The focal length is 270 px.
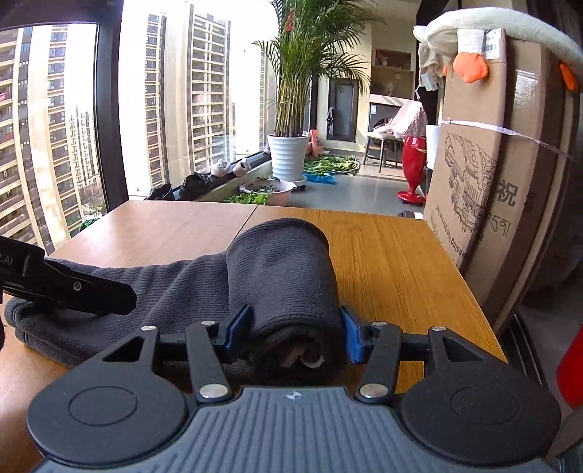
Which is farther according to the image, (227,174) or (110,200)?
(227,174)

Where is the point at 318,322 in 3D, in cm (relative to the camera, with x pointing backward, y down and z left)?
(-11.9, 3.4, -1.1)

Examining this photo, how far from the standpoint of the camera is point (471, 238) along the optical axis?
0.47 m

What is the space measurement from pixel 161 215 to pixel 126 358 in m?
0.31

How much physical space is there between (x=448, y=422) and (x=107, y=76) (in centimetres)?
120.5

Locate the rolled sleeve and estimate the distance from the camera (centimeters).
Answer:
(284, 277), 14.0 centimeters

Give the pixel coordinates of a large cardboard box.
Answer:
[485, 175]

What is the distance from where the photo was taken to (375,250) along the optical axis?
0.38 m

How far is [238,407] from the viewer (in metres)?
0.05

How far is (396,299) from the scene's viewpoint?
0.28m

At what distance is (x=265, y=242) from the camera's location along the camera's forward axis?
168 mm

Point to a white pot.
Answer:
(288, 160)

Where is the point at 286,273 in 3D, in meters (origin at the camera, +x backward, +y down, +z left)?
(-0.143, 0.013, 0.004)

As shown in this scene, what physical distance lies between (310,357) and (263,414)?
0.08 meters

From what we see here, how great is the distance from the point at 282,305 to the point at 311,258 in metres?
0.04

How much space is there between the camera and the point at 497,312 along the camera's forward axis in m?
0.46

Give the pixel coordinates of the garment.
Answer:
(164,287)

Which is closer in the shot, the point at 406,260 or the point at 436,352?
the point at 436,352

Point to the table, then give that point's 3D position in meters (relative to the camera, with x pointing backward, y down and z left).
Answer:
(383,255), at (-0.372, 0.010, -0.125)

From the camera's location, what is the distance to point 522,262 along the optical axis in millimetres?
397

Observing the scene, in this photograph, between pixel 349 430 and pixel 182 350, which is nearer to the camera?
pixel 349 430

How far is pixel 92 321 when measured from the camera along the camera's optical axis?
0.539ft

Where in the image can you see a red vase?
[414, 164]
